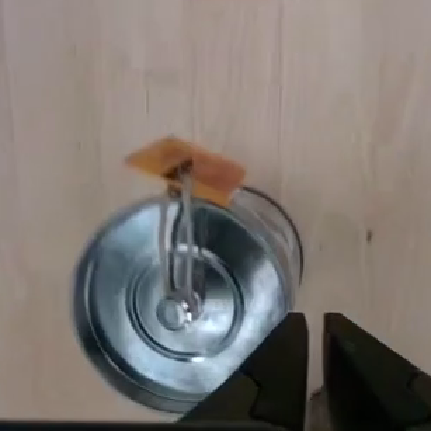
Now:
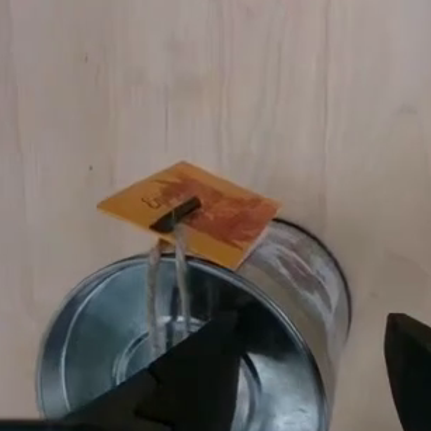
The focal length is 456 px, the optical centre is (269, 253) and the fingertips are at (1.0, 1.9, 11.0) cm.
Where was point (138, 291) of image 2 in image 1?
[152, 225]
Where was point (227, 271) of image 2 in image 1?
[222, 208]
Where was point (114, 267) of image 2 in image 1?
[130, 208]
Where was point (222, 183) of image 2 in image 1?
[203, 150]
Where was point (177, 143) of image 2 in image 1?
[157, 123]
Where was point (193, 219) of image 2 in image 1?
[189, 172]
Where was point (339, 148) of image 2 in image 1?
[291, 128]
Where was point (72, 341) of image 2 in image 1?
[96, 269]
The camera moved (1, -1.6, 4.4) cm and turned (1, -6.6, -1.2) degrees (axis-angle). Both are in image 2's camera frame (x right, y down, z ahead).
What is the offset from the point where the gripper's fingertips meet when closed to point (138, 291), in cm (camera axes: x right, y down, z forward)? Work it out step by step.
Same point in image 1: (152, 225)
Lens distortion: small
Corrected for the turn = (152, 225) rotated by (-1, 6.6, 1.2) degrees = (207, 232)
Shift in x = 207 − 138 = 69 px
Pixels from centre = 207 − 269 = -62 px
Depth = (focal length × move right − pixels from centre × move ahead) ÷ shift = (456 × 1 − (-62) × 4.4) ÷ 69 = (456 − (-272.8)) ÷ 69 = 728.8 ÷ 69 = 10.6 cm
Right of the camera = (x − centre x) × depth ÷ focal length = (138 − 269) × 10.6 ÷ 456 = -3.0 cm
Down from the camera = (y − centre y) × depth ÷ focal length = (291 − 253) × 10.6 ÷ 456 = 0.9 cm
Offset = (right, down, depth) − fingertips = (-3.0, 0.9, 10.6) − (1.0, 1.9, 11.0) = (-4.0, -1.0, -0.4) cm
Would the fingertips close on that exact spot? maybe
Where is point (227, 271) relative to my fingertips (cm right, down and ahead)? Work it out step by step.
Same point in image 1: (222, 208)
Lens distortion: small
Corrected for the turn = (222, 208) rotated by (-1, 6.6, 1.2) degrees = (276, 216)
Shift in y = 216 − 271 = -55 px
Pixels from centre = 216 − 253 = -37 px
Depth = (focal length × move down − pixels from centre × move ahead) ÷ shift = (456 × (-1.6) − (-37) × 4.4) ÷ (-55) = (-729.6 − (-162.8)) ÷ (-55) = -566.8 ÷ (-55) = 10.3 cm
Right of the camera = (x − centre x) × depth ÷ focal length = (227 − 269) × 10.3 ÷ 456 = -0.9 cm
Down from the camera = (y − centre y) × depth ÷ focal length = (271 − 253) × 10.3 ÷ 456 = 0.4 cm
Offset = (right, down, depth) − fingertips = (-0.9, 0.4, 10.3) − (1.0, 1.9, 11.0) = (-1.9, -1.5, -0.7) cm
Would the fingertips close on that exact spot? maybe
